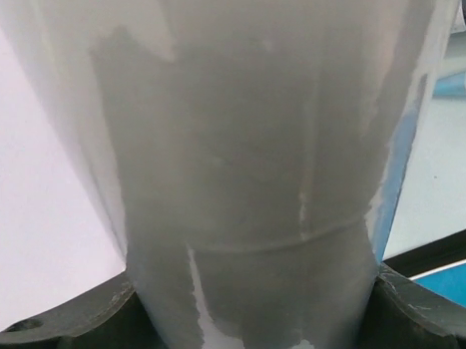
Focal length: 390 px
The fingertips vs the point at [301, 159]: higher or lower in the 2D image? Lower.
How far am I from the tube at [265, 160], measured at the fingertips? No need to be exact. 10 centimetres.
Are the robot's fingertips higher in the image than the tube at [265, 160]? No.
